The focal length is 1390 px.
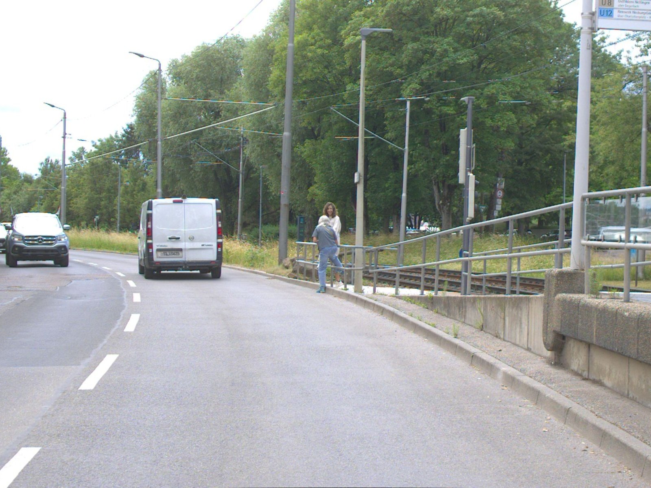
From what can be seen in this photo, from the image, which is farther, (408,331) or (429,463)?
(408,331)

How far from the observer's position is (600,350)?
11.1 meters

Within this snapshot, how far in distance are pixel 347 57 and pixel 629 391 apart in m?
67.6

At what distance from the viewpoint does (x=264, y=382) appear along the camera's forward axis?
504 inches

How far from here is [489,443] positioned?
374 inches

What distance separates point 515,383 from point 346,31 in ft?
219

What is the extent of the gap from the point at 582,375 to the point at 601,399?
124 cm

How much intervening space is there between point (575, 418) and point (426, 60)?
58374 mm

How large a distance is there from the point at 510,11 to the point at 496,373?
5801cm

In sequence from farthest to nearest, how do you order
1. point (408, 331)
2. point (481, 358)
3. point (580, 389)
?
point (408, 331)
point (481, 358)
point (580, 389)

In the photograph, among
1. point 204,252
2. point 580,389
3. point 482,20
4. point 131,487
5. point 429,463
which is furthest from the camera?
point 482,20

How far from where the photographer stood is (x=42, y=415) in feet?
35.0

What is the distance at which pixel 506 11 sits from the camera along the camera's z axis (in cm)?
6683

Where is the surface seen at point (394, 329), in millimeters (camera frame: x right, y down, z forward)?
(948, 1163, 19089)

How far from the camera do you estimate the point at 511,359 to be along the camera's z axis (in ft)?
45.3

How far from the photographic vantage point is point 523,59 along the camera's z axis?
68834 mm

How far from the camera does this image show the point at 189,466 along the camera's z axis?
27.9 feet

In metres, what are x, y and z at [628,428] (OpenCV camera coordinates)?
(2.03, 1.23, 9.35)

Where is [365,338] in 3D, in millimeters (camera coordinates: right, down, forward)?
(504, 1195, 17747)

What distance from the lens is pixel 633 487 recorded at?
26.4 ft

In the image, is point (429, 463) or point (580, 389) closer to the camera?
point (429, 463)

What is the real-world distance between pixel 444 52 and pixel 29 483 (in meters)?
63.3

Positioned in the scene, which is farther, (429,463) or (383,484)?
(429,463)
